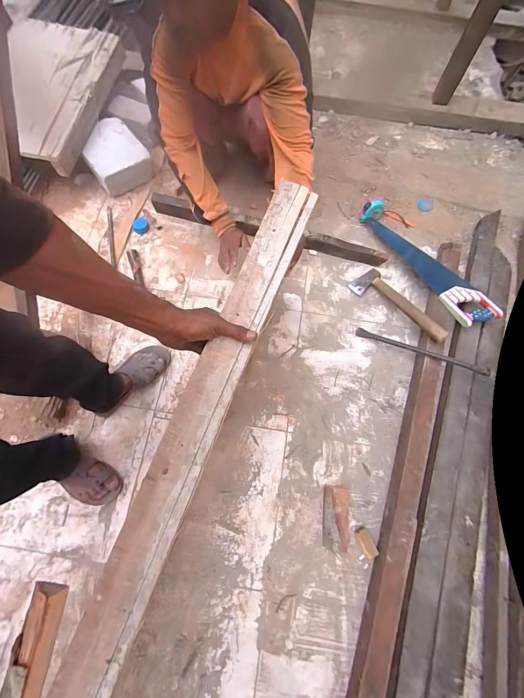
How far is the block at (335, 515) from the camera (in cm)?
79.3
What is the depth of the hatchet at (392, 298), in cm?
97.1
